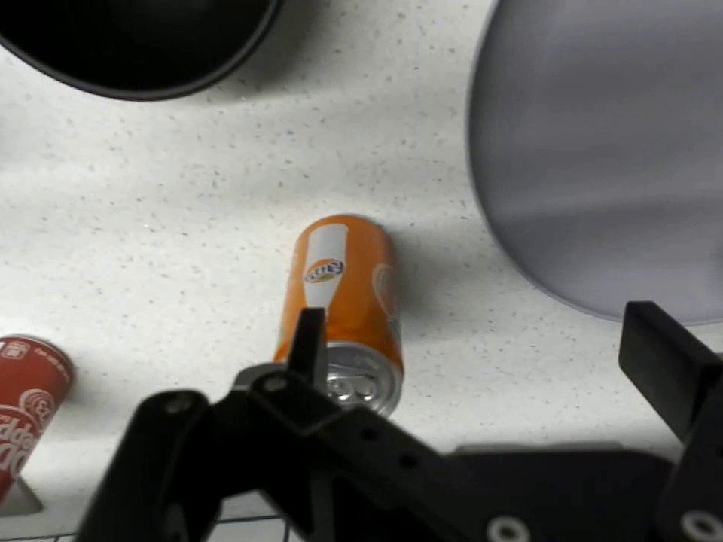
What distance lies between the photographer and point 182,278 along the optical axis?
327mm

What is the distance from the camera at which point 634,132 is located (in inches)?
10.62

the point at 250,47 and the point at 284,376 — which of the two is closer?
the point at 284,376

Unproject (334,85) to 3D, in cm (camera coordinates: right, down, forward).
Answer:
(-1.3, -8.8, 26.1)

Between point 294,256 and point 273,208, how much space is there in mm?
29

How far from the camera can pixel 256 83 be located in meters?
0.261

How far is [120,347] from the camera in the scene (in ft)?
1.173

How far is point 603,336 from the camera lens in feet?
1.149

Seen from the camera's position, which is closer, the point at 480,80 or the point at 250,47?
the point at 250,47

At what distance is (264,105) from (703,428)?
23.2 centimetres

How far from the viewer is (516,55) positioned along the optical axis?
0.806ft

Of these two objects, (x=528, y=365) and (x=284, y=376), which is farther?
(x=528, y=365)

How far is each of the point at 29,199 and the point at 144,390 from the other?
0.149 m

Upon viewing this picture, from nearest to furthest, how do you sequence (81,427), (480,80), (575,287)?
(480,80) < (575,287) < (81,427)

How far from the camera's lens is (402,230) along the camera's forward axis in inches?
12.09

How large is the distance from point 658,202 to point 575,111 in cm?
7.3

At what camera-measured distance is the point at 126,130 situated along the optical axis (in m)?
0.275

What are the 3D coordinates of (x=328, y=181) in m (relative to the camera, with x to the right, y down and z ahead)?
(-0.017, -0.048, 0.289)

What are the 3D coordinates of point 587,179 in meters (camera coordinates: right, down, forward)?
(0.117, -0.048, 0.283)

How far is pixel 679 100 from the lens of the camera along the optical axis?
26.0 centimetres

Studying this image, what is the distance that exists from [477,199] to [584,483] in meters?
0.203

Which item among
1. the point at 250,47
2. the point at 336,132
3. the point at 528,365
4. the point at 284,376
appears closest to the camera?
the point at 284,376

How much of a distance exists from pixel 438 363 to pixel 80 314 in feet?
0.748
